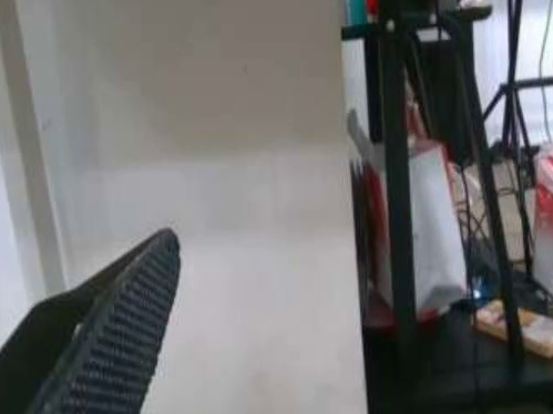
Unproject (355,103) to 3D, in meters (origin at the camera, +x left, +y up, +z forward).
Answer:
(-0.180, 0.172, 1.194)

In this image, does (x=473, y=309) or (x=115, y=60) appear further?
(x=473, y=309)

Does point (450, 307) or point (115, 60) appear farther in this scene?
point (450, 307)

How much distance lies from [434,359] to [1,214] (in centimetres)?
76.6

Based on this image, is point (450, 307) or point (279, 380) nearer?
point (279, 380)

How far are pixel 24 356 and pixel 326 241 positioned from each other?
768mm

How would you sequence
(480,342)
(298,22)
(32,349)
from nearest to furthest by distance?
(32,349) < (298,22) < (480,342)

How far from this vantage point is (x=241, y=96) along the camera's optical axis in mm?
815

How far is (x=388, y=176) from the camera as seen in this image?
37.13 inches

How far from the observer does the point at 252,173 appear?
2.738ft

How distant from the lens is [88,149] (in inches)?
33.56

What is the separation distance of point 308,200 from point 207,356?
0.252 m

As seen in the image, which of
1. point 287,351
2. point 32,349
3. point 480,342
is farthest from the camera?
point 480,342

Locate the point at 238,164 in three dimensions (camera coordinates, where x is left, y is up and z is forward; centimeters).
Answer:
(5.2, 4.8, 83.4)

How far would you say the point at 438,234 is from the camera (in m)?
1.048

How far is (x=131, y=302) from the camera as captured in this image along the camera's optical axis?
3.91 inches

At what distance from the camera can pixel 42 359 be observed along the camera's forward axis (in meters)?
0.083

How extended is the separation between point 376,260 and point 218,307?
0.389 metres

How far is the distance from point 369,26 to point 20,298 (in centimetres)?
65.4

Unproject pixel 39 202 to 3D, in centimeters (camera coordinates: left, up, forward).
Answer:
(31.2, 0.5, 77.9)

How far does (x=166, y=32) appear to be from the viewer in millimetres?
808

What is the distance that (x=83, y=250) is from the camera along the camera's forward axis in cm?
88.5

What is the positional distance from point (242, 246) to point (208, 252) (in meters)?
0.052
